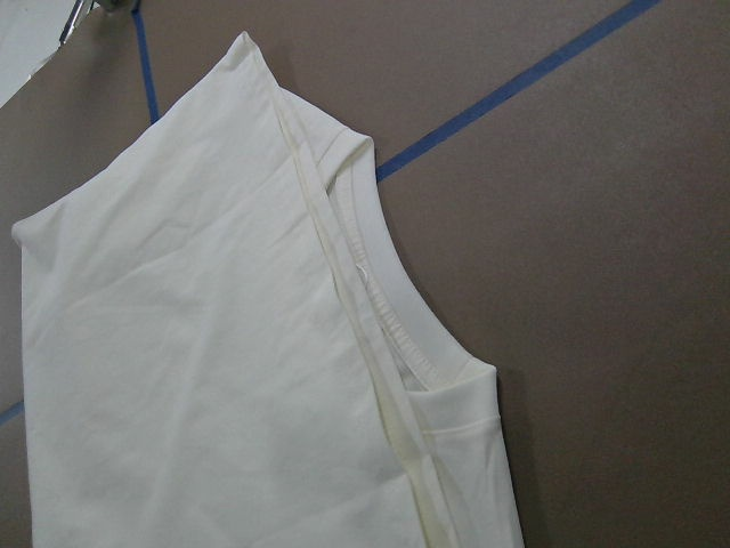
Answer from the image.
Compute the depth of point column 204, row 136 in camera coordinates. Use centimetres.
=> Around 42.4 cm.
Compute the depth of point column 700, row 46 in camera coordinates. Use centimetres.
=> Around 25.4 cm.
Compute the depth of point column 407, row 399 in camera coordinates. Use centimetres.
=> Around 27.1 cm.
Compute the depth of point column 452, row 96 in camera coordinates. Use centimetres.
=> Around 31.8 cm.
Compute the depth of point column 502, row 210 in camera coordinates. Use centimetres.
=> Around 28.0 cm.
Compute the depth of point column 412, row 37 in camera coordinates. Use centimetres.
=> Around 34.7 cm.
